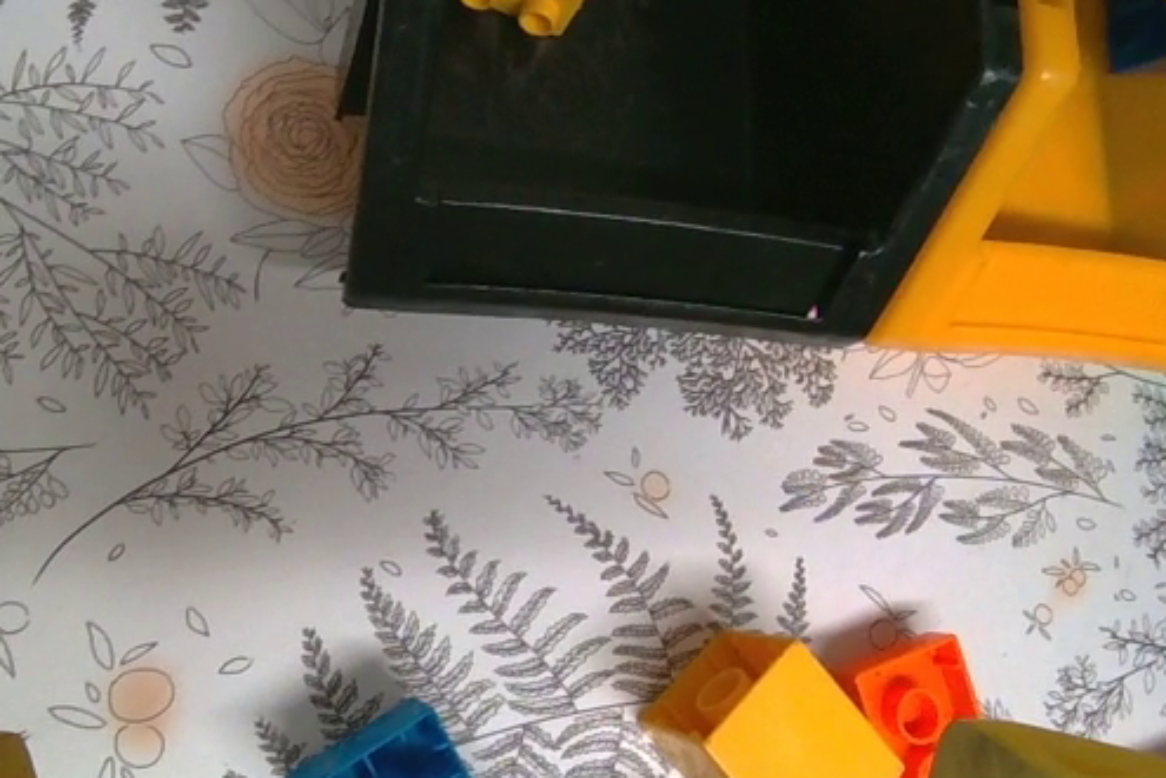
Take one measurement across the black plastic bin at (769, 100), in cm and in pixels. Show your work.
True size ≈ 13.5 cm
Opposite edges: (345, 102), (1004, 102)
Size in the image = 1004 - 345 = 659 px
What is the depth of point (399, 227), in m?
0.17
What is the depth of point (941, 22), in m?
0.18
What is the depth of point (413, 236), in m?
0.17
